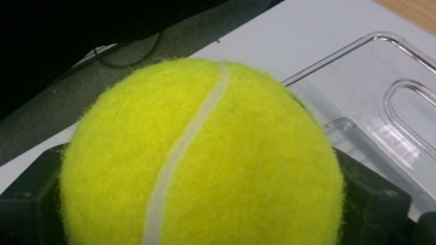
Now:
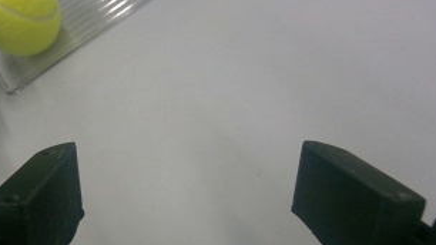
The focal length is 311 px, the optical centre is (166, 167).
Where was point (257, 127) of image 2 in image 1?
out of view
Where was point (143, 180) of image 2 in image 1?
out of view
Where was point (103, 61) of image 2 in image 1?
out of view
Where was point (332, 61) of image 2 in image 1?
out of view
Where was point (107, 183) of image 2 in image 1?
out of view
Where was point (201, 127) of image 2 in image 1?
out of view
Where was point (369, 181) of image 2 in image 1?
on the gripper
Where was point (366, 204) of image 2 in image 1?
on the gripper
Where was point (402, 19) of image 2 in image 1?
out of view
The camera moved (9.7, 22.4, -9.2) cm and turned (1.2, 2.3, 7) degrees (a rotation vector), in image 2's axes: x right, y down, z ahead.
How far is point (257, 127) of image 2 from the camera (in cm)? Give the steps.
Match in image 1: out of view, so can't triangulate
Depth ≈ 19.3 cm
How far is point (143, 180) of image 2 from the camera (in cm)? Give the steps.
Match in image 1: out of view, so can't triangulate
Depth ≈ 19.8 cm
